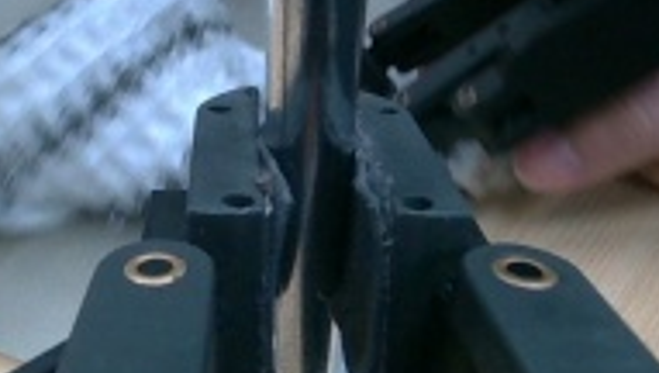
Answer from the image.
What distance is the surface at (460,240) from the camera at in cm? 8.1 centimeters
Which is the more faraway one, the surface at (70,236) or the surface at (529,274)? the surface at (70,236)
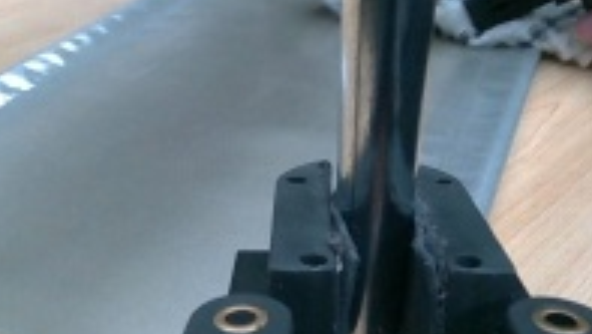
What distance is the surface at (265,46) from the camera at in cm? 41.4 centimeters
Which is the more faraway one, the surface at (244,127) or the surface at (386,188)? the surface at (244,127)
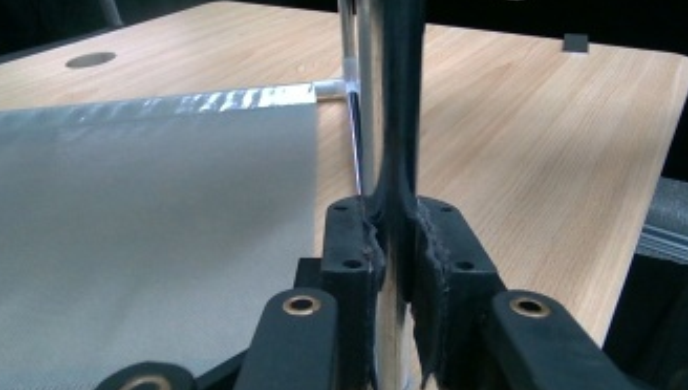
What distance is the surface at (554,237) from the camera at in cm? 20.9 centimeters
Which is the more faraway one, the surface at (22,181) or the surface at (280,84)? the surface at (280,84)
